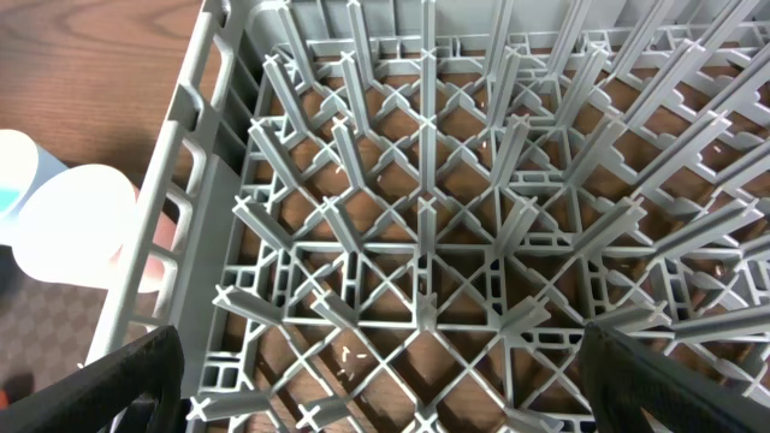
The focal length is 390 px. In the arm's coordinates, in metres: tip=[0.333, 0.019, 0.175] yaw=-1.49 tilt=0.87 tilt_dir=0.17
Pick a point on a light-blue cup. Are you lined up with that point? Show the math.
Light-blue cup: at (30, 166)
Going straight down, the gripper lands at: (410, 382)
Offset right in the image ≈ -0.254 m
Offset up in the image ≈ 0.132 m
Image right, in the arm's axes = (cos(yaw), sin(yaw)) = (cos(-1.49), sin(-1.49)) = (0.081, -0.997)
Image up, in the arm's axes = (-sin(yaw), cos(yaw)) = (0.997, 0.081)
Move = offset right * image right + offset up * image up = -0.254 * (0.081, -0.997) + 0.132 * (0.997, 0.081) = (0.111, 0.264) m
New position = tip + move = (0.333, 0.019) + (0.111, 0.264) = (0.444, 0.283) m
Distance to move = sqrt(0.111^2 + 0.264^2) = 0.286 m
Lined up (within 0.02 m)? 0.286 >= 0.02, so no
